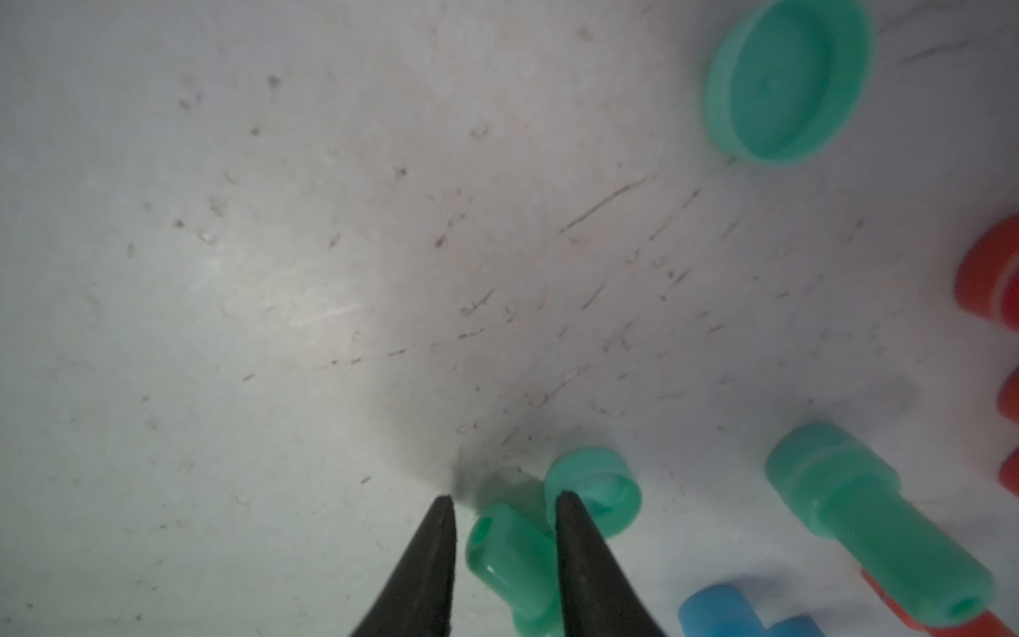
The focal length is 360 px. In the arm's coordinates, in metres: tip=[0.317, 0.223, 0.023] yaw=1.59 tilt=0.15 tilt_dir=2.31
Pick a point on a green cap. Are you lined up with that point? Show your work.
Green cap: pixel (595, 491)
Going straight down, the gripper lands at: (505, 514)
Offset right in the picture ≈ 0.026 m
Offset up in the picture ≈ 0.001 m
Picture right, in the arm's axes = (cos(yaw), sin(yaw)) = (cos(1.59), sin(1.59)) = (-0.019, 1.000)
Picture up, in the arm's axes = (-sin(yaw), cos(yaw)) = (-1.000, -0.019)
Move = offset right * picture right + offset up * picture up = 0.026 * (-0.019, 1.000) + 0.001 * (-1.000, -0.019) = (-0.001, 0.026) m
Target = tip + move = (0.317, 0.223) + (-0.001, 0.026) = (0.316, 0.249) m
Distance to move = sqrt((-0.001)^2 + 0.026^2) = 0.026 m
Lined up (within 0.02 m)? 0.026 >= 0.02, so no
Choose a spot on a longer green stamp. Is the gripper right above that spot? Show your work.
Longer green stamp: pixel (875, 530)
Going straight down, the gripper lands at: (505, 514)
Offset right in the picture ≈ 0.088 m
Offset up in the picture ≈ 0.004 m
Picture right, in the arm's axes = (cos(yaw), sin(yaw)) = (cos(1.59), sin(1.59)) = (-0.019, 1.000)
Picture up, in the arm's axes = (-sin(yaw), cos(yaw)) = (-1.000, -0.019)
Move = offset right * picture right + offset up * picture up = 0.088 * (-0.019, 1.000) + 0.004 * (-1.000, -0.019) = (-0.006, 0.088) m
Target = tip + move = (0.317, 0.223) + (-0.006, 0.088) = (0.311, 0.311) m
Distance to move = sqrt((-0.006)^2 + 0.088^2) = 0.088 m
Lined up (within 0.02 m)? 0.088 >= 0.02, so no
